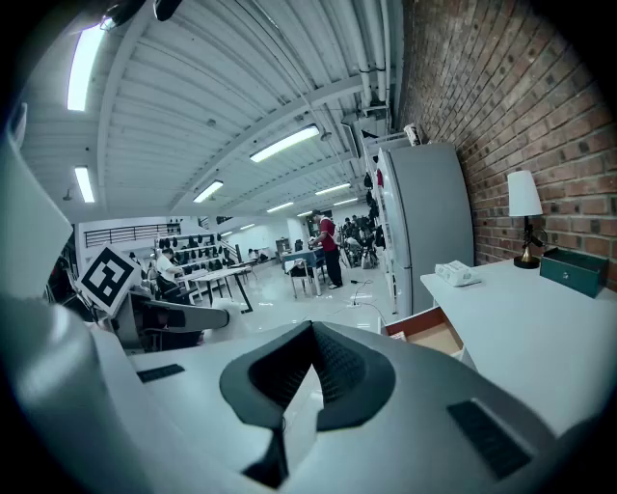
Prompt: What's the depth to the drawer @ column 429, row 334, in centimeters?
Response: Around 51 cm

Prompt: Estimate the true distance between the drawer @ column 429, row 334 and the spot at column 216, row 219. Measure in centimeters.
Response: Around 532 cm

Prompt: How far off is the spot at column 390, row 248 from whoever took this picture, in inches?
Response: Around 56 in

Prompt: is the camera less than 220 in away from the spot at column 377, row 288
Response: Yes

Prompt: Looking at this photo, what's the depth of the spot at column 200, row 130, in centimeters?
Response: Around 164 cm

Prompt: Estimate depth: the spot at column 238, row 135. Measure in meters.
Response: Around 2.08 m

